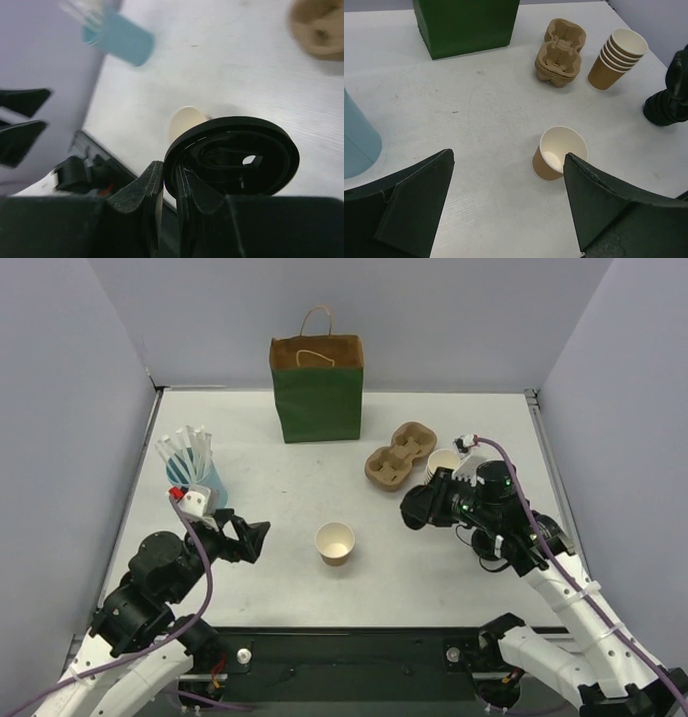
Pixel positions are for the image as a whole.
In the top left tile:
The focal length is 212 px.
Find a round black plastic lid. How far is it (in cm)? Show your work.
Location: (231, 155)
Endpoints: (165, 158), (299, 154)
Size in pixels = sqrt((299 - 165)^2 + (158 - 154)^2) = 134 px
True size ≈ 8.3 cm
Distance = focal length * true size / size in pixels = 212 * 8.3 / 134 = 13.1 cm
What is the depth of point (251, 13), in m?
0.388
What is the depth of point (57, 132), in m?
0.771
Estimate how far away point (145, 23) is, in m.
0.587
